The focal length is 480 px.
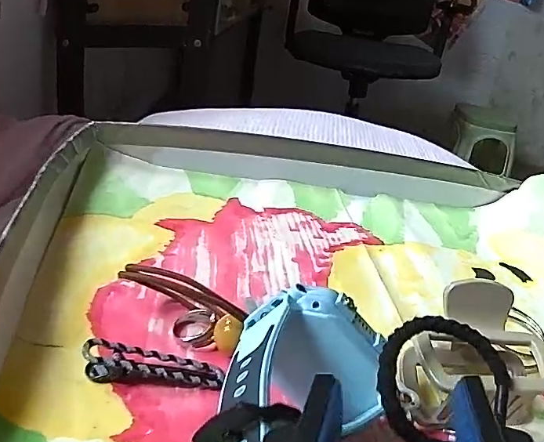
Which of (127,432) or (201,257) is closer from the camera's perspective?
(127,432)

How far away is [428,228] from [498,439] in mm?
257

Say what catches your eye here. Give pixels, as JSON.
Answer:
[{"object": "black hair tie", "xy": [433, 387]}]

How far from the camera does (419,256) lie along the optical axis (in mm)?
288

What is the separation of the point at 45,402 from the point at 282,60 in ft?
6.476

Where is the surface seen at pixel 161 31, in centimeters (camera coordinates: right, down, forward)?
(-24.0, -37.7, 90.8)

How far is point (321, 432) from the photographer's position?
9.1 cm

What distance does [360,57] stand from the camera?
1.445 metres

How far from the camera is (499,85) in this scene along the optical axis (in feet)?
6.475

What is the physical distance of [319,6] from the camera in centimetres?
167.2

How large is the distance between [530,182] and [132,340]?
1.057 feet

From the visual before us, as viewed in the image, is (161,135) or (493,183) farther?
(493,183)

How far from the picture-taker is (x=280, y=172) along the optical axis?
0.344m

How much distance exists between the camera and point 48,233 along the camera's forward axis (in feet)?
0.776

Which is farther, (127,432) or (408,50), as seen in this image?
(408,50)

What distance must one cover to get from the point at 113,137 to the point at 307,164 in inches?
5.52

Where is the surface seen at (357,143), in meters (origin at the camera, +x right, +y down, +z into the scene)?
(0.080, -0.075, 0.460)

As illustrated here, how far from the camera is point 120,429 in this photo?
15.2 cm
